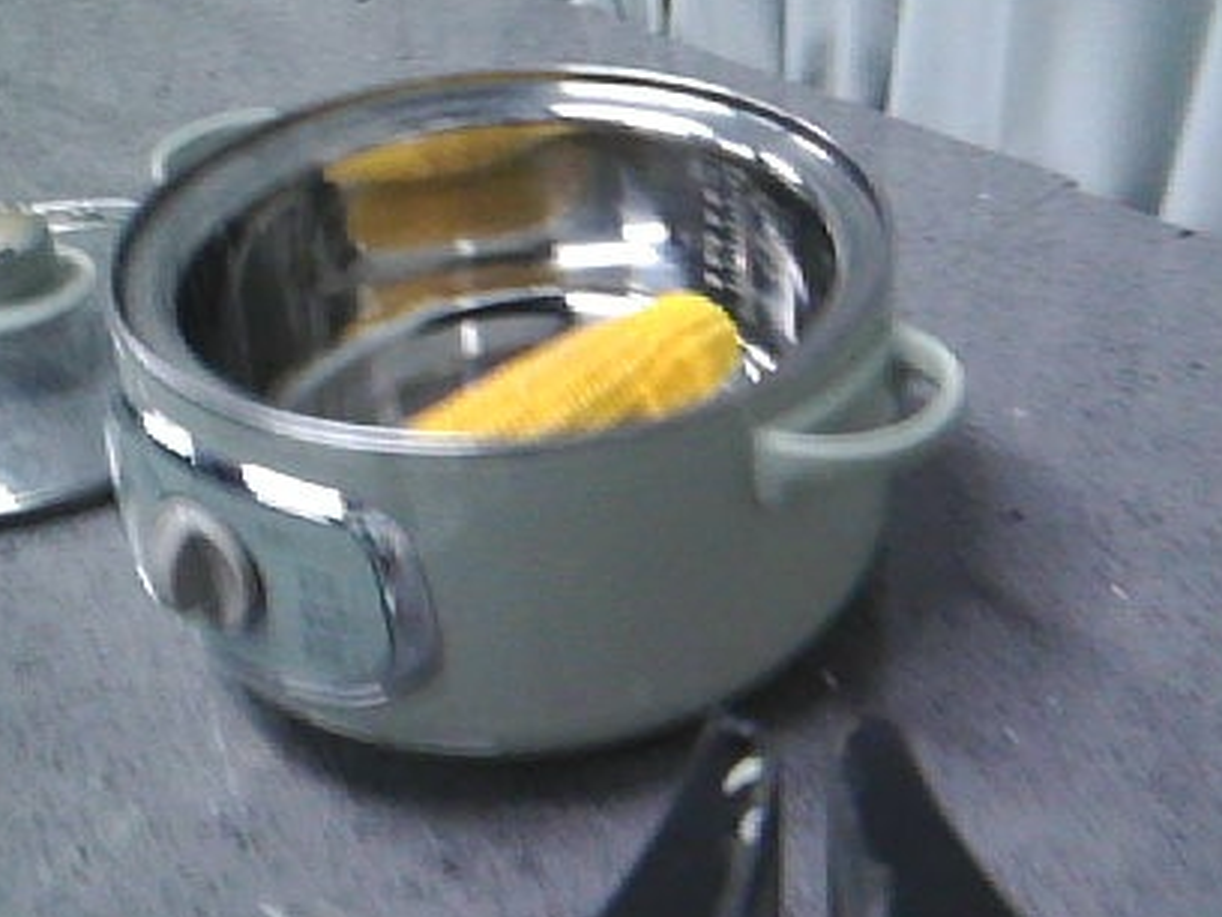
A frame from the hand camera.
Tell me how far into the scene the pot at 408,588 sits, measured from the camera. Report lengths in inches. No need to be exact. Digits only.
15
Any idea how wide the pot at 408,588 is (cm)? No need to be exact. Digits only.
23
